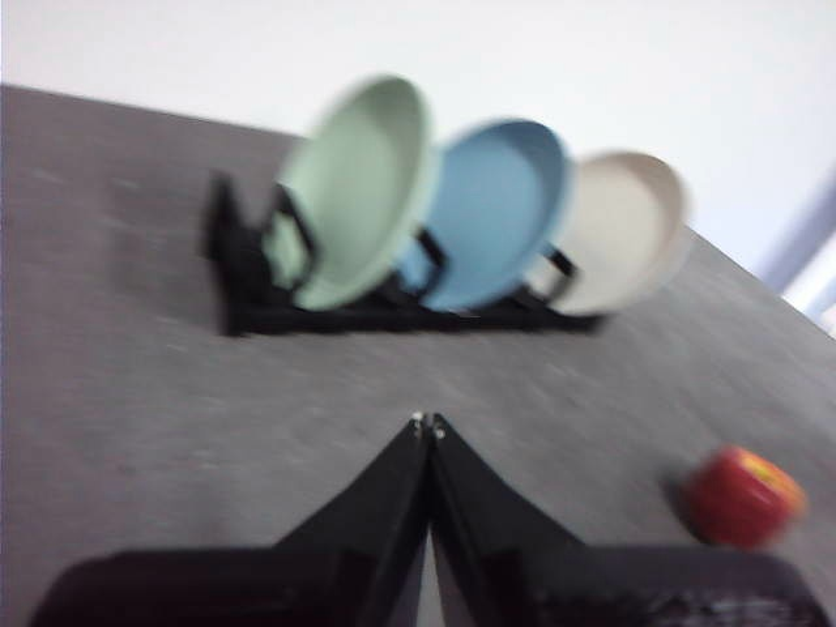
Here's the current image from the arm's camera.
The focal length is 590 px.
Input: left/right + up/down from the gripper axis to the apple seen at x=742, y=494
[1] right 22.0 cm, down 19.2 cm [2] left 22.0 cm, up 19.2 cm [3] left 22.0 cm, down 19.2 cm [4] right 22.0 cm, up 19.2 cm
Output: [1] right 22.0 cm, down 19.2 cm
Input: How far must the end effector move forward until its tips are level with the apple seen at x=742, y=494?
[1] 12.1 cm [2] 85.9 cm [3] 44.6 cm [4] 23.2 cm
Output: [4] 23.2 cm
